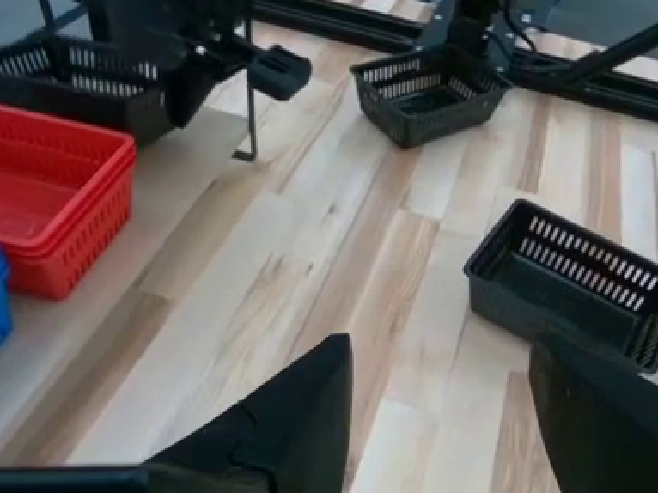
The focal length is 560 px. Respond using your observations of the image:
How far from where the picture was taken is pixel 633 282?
457mm

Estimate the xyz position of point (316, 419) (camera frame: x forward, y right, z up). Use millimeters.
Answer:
(75, -1, -24)

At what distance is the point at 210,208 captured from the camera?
0.54 metres

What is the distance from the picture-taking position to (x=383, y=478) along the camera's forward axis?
365 millimetres

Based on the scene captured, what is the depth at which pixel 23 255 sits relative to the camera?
0.36m

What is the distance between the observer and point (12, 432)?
34.4 centimetres

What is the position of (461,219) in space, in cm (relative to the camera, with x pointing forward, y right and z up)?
(54.6, 13.3, 2.8)

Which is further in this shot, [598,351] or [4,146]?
[4,146]

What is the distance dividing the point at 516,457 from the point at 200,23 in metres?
0.38

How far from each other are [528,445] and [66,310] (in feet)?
1.10

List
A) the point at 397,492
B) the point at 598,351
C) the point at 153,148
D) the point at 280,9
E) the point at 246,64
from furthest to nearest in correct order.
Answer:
the point at 280,9 → the point at 153,148 → the point at 246,64 → the point at 598,351 → the point at 397,492

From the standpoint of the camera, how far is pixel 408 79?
0.69 meters

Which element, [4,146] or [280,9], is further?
[280,9]

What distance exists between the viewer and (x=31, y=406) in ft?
1.16

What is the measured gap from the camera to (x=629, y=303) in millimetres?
463

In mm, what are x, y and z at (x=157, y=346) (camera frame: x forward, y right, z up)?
(430, -127, -75)

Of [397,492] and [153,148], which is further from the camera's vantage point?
[153,148]

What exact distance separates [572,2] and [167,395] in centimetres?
312.7

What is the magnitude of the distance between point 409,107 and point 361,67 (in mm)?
80

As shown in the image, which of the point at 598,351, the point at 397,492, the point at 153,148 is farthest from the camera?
the point at 153,148

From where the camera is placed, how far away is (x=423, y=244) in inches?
20.38

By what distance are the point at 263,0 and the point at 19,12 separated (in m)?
2.25

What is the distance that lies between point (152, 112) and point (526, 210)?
1.088 ft
